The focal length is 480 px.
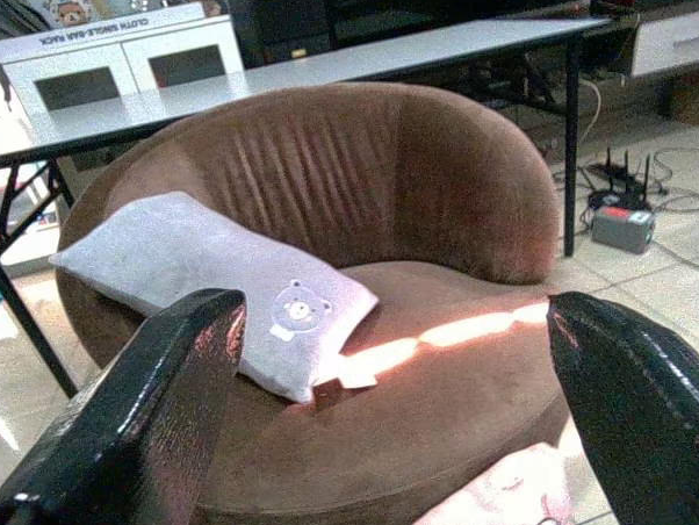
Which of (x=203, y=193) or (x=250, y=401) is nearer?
(x=250, y=401)

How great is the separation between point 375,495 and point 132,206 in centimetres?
53.9

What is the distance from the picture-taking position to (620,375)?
7.5cm

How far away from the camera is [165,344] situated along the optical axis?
2.88 inches

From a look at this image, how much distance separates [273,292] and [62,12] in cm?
172.1

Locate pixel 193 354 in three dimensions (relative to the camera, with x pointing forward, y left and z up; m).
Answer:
(0.074, 0.024, -0.014)

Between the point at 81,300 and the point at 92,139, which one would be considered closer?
the point at 81,300

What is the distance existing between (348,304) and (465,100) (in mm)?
497

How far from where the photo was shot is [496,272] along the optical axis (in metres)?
0.876

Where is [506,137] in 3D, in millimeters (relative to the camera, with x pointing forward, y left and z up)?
(845, -283, 224)

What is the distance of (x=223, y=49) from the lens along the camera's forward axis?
161.1 centimetres

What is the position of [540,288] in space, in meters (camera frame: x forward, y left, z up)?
(0.867, -0.353, -0.049)

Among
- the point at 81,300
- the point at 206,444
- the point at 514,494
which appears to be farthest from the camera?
the point at 81,300

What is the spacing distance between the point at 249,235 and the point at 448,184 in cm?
38.8

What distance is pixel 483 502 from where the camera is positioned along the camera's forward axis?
54.4 cm

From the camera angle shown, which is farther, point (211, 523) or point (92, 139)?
point (92, 139)

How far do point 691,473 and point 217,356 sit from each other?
0.075m

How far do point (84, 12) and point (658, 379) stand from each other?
2.177 m

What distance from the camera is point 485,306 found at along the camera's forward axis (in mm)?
810

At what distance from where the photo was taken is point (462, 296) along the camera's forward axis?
0.849 m

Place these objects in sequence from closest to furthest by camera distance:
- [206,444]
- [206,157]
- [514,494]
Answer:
[206,444] → [514,494] → [206,157]

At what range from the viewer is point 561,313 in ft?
0.310

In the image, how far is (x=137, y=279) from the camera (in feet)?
2.174
